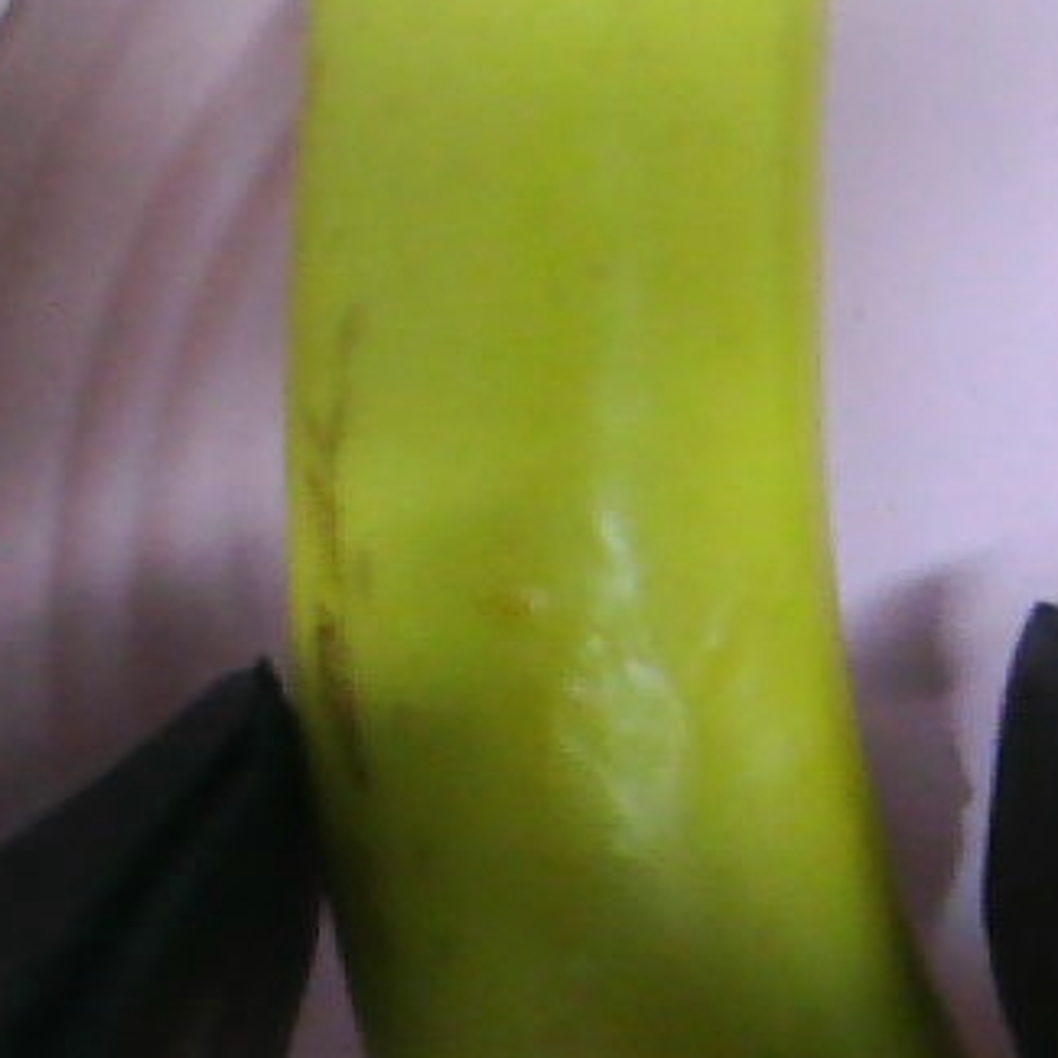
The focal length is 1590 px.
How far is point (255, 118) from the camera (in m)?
0.128
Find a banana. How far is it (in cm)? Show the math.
Position in the image: (636, 974)
Endpoints: (295, 570), (823, 490)
Span in the image = √((823 − 295)² + (570 − 490)²) = 534 px
Physical span ≈ 3.5 cm
Depth = focal length × physical span / span in the image = 1590 × 3.5 / 534 = 10.4 cm
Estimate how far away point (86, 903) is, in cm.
8.3
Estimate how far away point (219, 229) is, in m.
0.130
